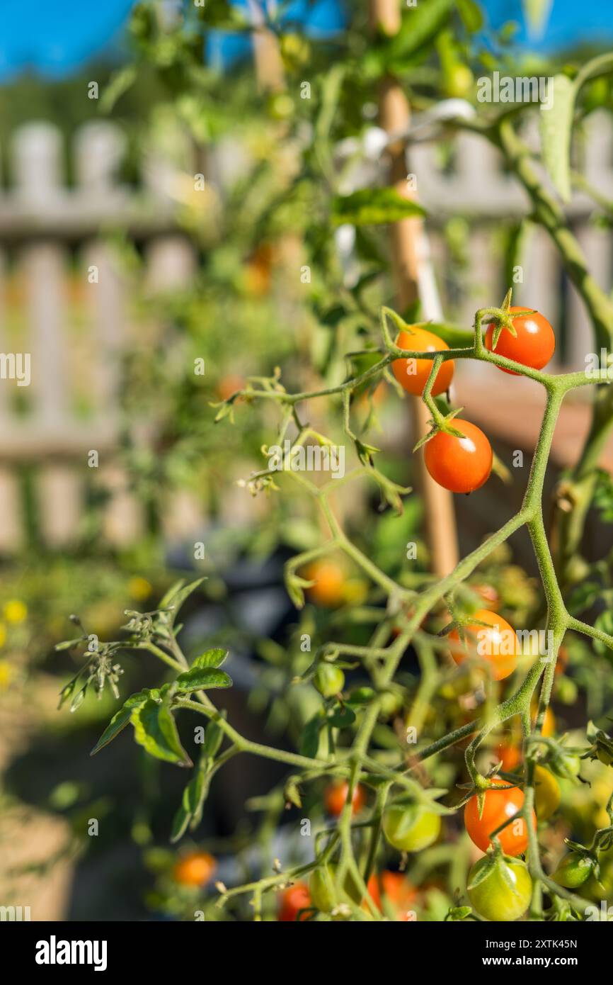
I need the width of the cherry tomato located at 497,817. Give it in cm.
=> 2.4 cm
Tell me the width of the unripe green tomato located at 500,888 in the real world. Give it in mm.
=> 23 mm
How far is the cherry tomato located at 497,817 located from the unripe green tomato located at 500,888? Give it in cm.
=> 3.4 cm
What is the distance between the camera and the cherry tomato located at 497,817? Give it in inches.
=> 18.9 in
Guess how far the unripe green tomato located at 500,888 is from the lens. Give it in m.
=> 0.449 m
